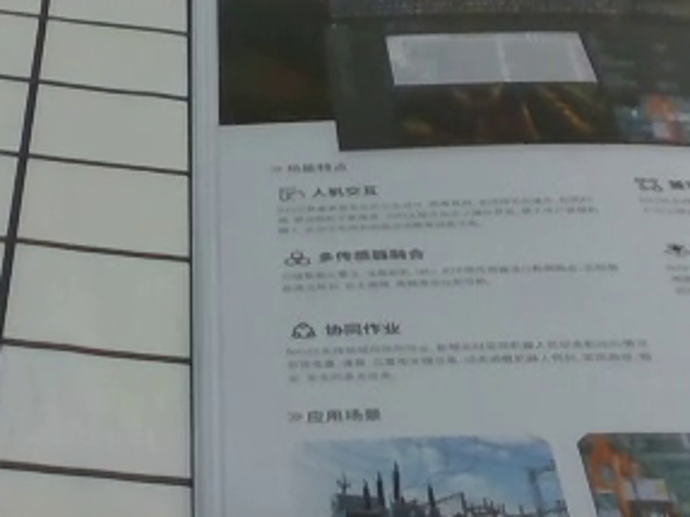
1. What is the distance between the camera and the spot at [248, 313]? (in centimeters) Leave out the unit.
36.8
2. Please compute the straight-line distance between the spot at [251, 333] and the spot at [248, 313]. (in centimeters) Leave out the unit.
0.8
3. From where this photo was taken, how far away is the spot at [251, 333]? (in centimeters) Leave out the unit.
36.3
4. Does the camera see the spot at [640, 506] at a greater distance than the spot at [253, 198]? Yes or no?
no
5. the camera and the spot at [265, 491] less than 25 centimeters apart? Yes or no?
no
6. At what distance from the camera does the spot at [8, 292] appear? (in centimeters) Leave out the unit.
35.9
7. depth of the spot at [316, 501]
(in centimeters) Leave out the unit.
32.1
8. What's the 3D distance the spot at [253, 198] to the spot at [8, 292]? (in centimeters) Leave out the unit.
8.2
